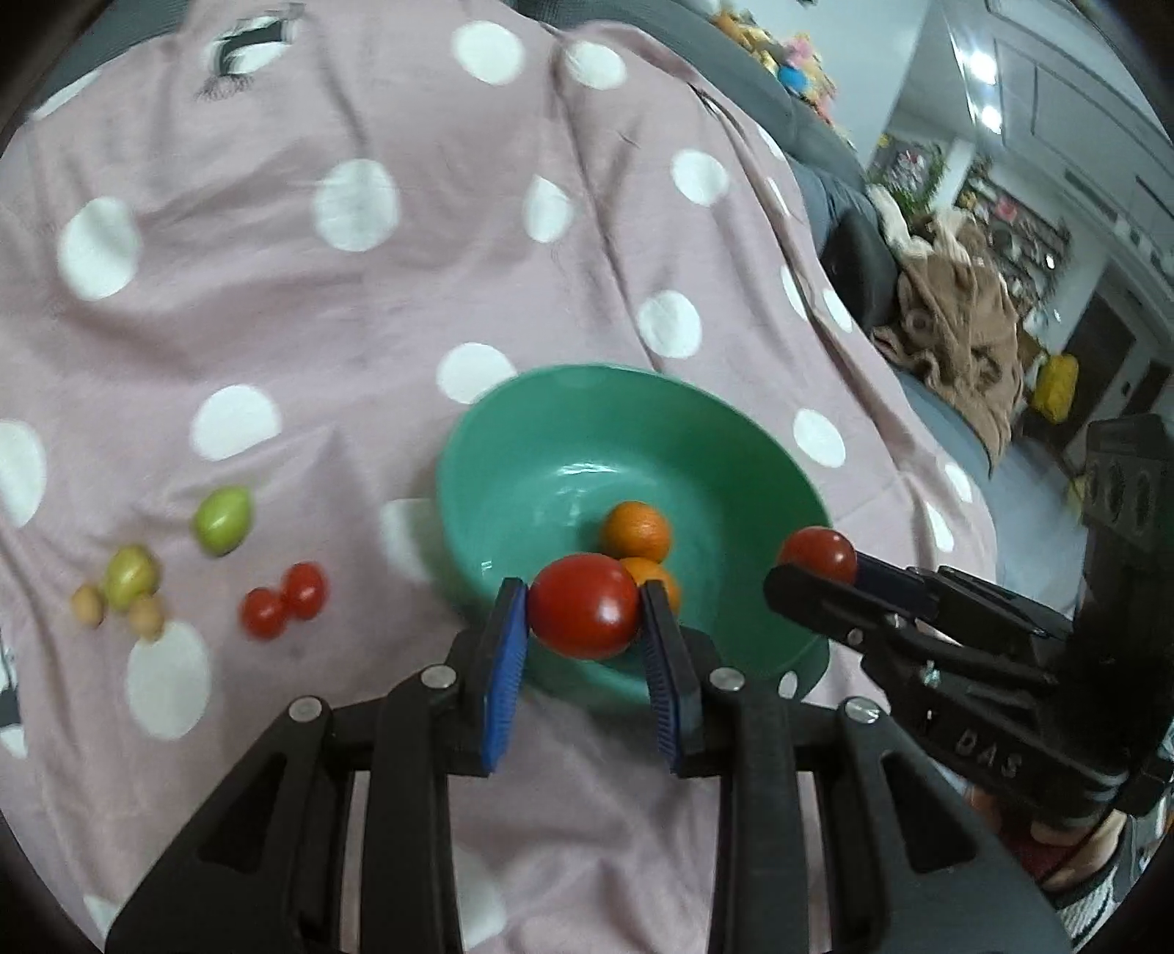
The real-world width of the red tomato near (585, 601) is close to 28mm.
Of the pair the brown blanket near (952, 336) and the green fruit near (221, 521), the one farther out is the brown blanket.
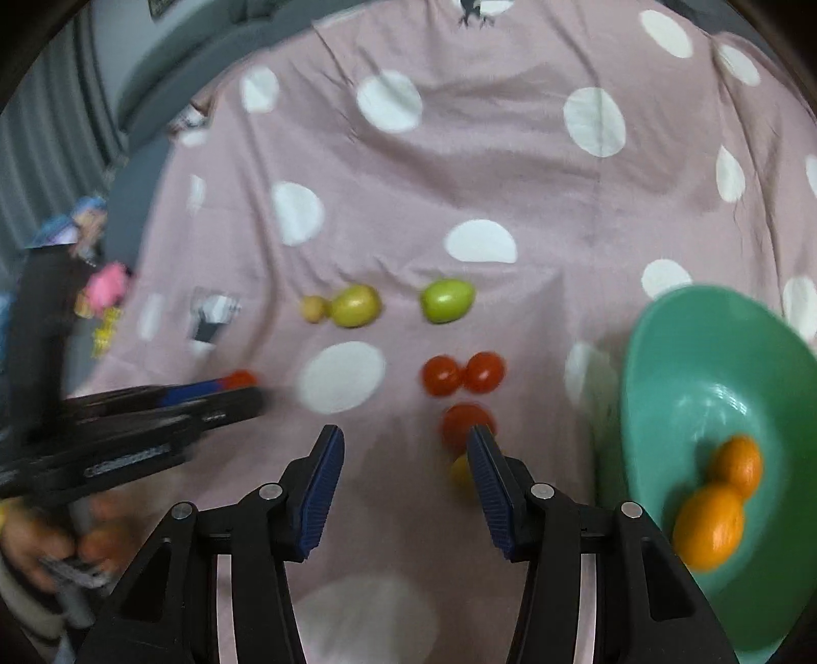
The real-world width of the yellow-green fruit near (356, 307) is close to 46mm.
